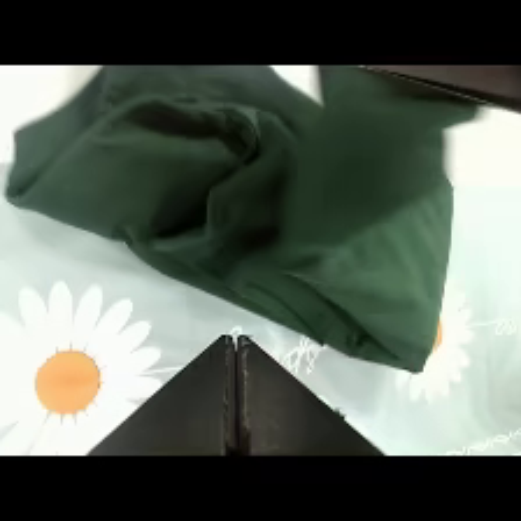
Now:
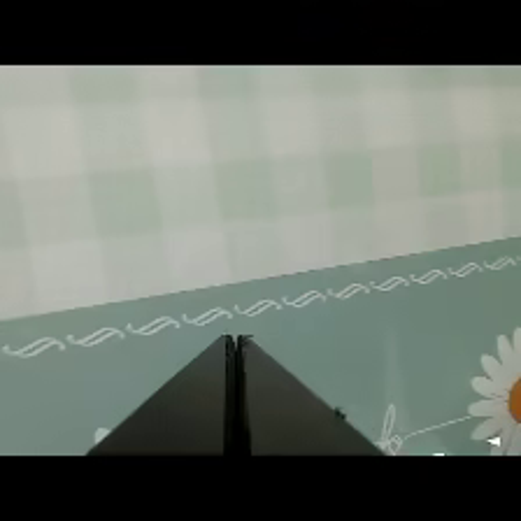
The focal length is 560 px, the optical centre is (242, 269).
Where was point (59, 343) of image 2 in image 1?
out of view
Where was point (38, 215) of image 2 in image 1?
out of view
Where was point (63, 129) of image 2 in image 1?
out of view
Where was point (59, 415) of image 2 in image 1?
out of view
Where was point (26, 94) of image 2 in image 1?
out of view
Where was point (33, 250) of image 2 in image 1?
out of view
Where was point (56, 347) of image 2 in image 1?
out of view
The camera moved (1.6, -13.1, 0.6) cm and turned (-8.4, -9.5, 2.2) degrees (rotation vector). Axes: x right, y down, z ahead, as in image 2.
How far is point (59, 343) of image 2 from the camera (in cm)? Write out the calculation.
In image 1: out of view, so can't triangulate
Depth ≈ 32.3 cm
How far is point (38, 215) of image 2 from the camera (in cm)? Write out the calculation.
In image 1: out of view, so can't triangulate
Depth ≈ 31.6 cm
